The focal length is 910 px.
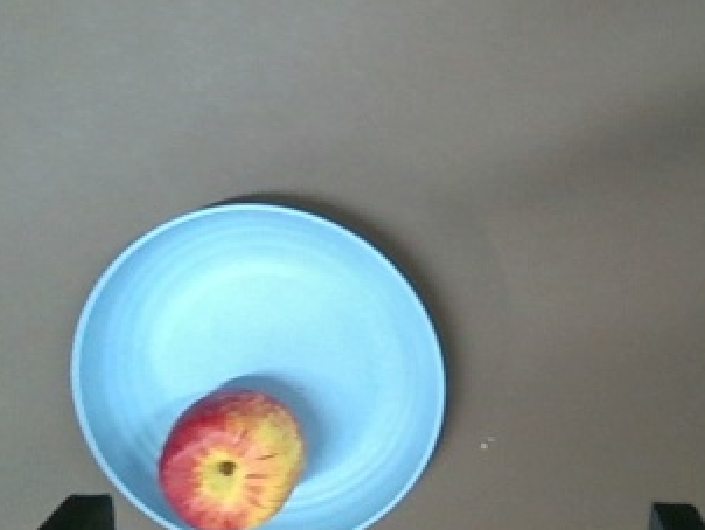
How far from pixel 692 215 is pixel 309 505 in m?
0.267

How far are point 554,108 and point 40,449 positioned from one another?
35.1cm

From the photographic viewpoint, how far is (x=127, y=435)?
522 mm

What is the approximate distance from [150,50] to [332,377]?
0.201 meters

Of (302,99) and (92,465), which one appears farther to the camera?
(92,465)

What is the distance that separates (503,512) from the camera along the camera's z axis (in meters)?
0.525

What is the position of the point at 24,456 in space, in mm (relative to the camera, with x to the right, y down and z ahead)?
(-188, 110, 551)

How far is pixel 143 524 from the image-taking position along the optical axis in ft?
1.819

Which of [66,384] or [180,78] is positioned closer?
[180,78]

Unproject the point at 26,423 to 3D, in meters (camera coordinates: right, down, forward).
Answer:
(-0.185, 0.090, 0.545)

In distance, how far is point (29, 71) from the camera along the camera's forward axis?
1.606 feet

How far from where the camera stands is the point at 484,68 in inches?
18.11

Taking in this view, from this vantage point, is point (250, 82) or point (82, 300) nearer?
point (250, 82)

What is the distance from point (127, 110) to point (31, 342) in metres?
0.145

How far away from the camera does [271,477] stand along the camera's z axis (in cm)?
46.6

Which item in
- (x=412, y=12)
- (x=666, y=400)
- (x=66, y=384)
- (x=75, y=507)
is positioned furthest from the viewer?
(x=66, y=384)

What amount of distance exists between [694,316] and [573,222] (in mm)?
86

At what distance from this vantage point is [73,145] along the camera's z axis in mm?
498

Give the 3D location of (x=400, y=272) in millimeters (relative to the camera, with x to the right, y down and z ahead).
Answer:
(27, 3, 494)

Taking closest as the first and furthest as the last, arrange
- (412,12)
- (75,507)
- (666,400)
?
(75,507) → (412,12) → (666,400)

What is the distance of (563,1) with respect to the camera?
0.446 m

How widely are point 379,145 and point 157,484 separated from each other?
0.228 metres

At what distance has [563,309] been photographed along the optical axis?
489 mm
